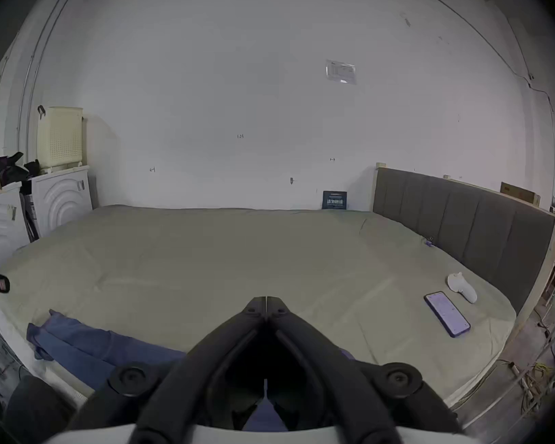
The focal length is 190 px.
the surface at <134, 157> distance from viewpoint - 1.089 m.
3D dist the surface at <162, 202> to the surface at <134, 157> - 0.402 m.
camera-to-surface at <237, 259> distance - 0.612 m.
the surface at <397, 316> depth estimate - 0.370 m.
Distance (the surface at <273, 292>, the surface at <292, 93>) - 1.149 m.
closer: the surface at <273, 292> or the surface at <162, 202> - The surface at <273, 292>.
